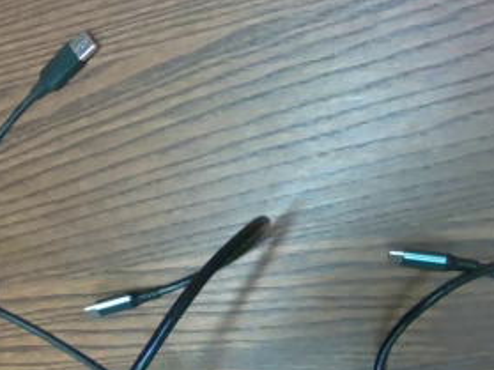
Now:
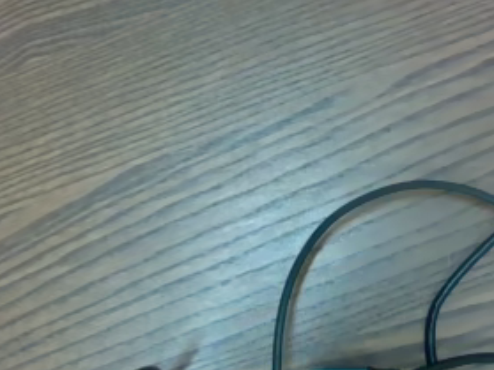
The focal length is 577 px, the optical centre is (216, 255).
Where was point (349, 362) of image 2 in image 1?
[430, 246]
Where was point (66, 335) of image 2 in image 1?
[163, 185]
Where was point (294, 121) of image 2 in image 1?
out of view
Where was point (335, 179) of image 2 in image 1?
[452, 64]
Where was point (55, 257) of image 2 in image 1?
[160, 109]
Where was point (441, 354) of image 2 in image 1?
out of view
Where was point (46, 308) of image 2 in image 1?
[147, 158]
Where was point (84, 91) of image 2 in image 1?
out of view
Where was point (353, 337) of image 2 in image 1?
[439, 223]
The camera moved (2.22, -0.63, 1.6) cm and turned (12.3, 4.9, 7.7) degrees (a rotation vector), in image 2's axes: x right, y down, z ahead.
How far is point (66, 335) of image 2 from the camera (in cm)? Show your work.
Match in image 1: (163, 185)
Lens distortion: small
With the camera's turn undone = (163, 185) rotated by (-12.3, -4.9, -7.7) degrees = (112, 320)
Parallax in x = 112 - 66 = 46 px
Pixels from centre = 112 - 216 = -104 px
Depth = (focal length · move right - pixels from centre · move ahead) / parallax = (577 · 2.22 - (-104) · 1.6) / 46 = (1280.94 - (-166.4)) / 46 = 1447.34 / 46 = 31.5 cm
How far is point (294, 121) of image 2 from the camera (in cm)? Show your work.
Match in image 1: out of view, so can't triangulate
Depth by eye ≈ 29.9 cm
